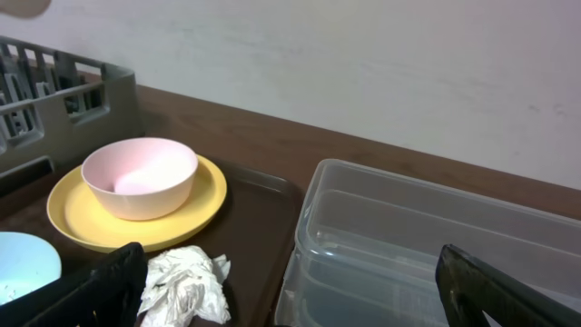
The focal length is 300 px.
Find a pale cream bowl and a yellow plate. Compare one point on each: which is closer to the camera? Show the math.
Pale cream bowl: pixel (138, 172), depth ≈ 36.4 cm
Yellow plate: pixel (102, 232), depth ≈ 29.4 cm
Depths: 29.4 < 36.4
Closer: yellow plate
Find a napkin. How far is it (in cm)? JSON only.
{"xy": [182, 295], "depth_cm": 22.6}
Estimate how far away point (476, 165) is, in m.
0.561
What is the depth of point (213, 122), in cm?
56.3
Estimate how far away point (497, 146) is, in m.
0.541
